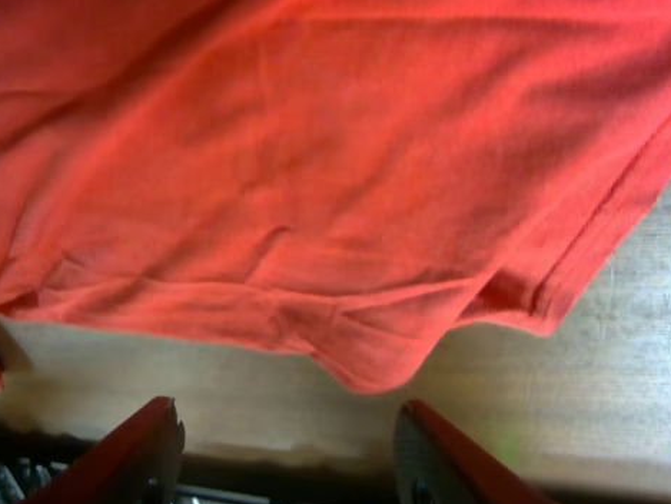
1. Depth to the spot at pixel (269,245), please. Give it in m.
approx. 0.234 meters
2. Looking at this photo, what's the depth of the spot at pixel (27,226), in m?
approx. 0.263 meters
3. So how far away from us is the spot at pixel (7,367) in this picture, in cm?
approx. 35.6 centimeters
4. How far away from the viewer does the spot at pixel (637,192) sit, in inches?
approx. 7.4 inches
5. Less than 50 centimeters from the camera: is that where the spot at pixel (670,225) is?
yep
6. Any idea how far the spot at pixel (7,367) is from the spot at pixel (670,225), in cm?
approx. 44.4 centimeters
